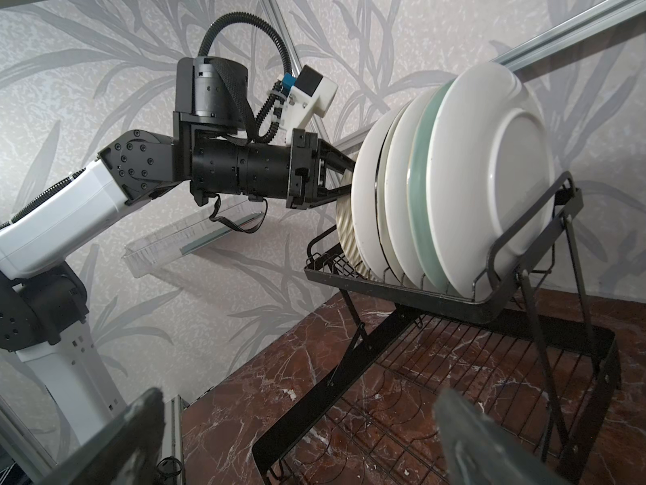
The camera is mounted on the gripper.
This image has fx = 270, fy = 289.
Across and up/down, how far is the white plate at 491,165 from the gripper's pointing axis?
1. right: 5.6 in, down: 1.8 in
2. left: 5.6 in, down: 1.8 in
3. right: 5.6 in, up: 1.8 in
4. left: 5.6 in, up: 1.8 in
3
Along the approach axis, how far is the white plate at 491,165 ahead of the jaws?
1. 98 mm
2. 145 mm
2
